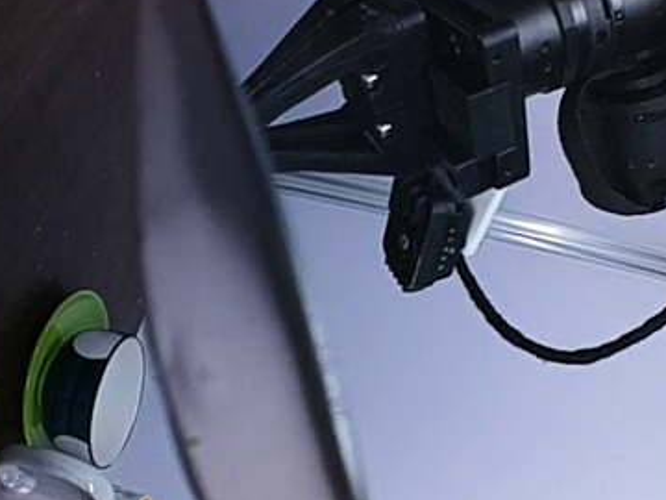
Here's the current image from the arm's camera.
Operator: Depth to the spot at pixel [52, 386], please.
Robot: 0.434 meters
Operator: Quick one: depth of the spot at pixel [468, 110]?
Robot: 0.191 meters
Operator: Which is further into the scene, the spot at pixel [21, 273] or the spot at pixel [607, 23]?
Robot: the spot at pixel [21, 273]
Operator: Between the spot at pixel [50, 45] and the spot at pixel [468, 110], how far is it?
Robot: 0.318 meters
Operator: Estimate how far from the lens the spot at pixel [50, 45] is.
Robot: 0.383 meters
